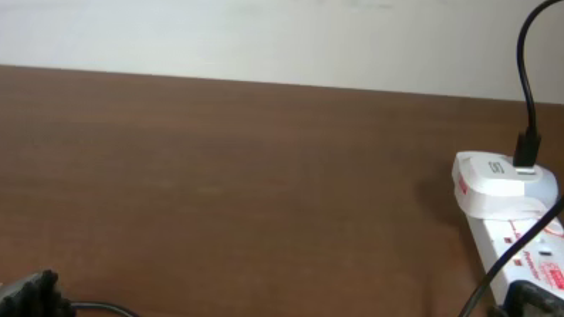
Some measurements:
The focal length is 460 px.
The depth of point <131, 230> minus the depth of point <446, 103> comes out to -0.23 meters.
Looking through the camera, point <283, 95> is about 0.60 meters away.
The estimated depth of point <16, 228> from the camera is 0.37 meters.
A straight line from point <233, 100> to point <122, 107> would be 0.13 meters long.
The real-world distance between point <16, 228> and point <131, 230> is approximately 0.09 meters.
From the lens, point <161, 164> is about 0.45 meters away.
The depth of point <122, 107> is 0.55 meters.
